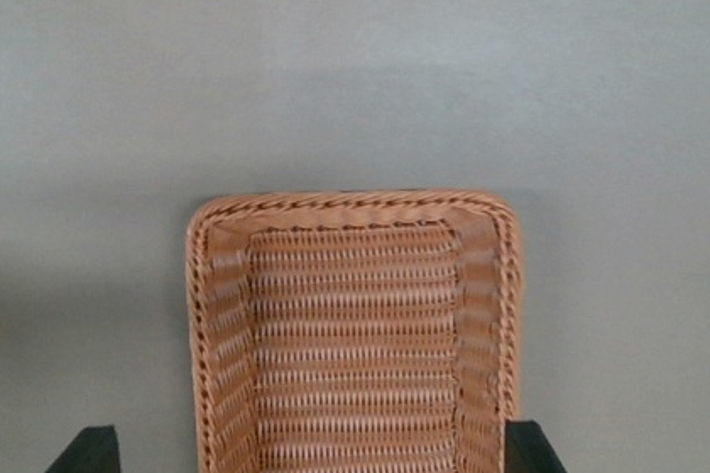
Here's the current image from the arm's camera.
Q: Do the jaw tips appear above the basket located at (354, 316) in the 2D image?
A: no
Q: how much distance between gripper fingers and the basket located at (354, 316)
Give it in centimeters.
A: ~37.8 centimetres
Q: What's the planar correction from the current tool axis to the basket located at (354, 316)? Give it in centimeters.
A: right: 1.3 centimetres, down: 8.2 centimetres
